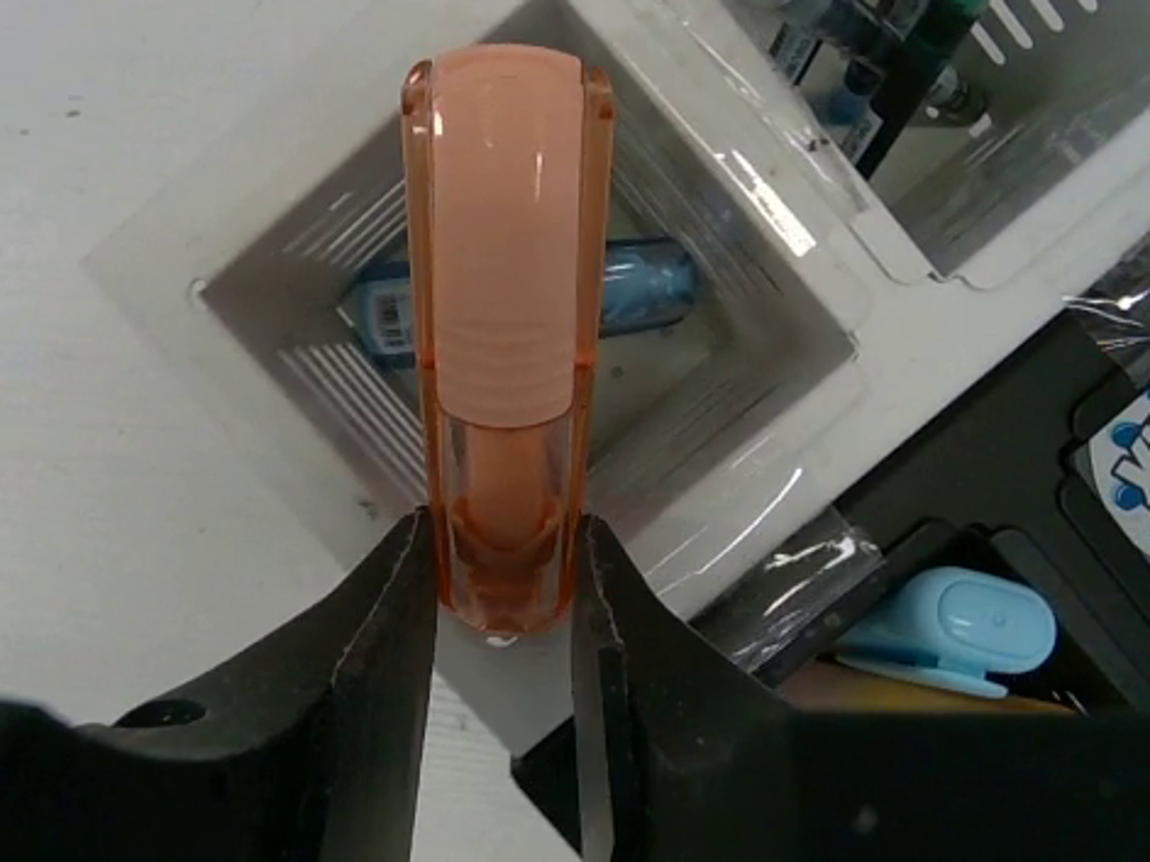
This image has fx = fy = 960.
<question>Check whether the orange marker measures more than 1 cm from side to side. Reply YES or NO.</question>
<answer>YES</answer>
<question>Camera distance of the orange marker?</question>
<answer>11.7 cm</answer>
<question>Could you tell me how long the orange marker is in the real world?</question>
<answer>8.3 cm</answer>
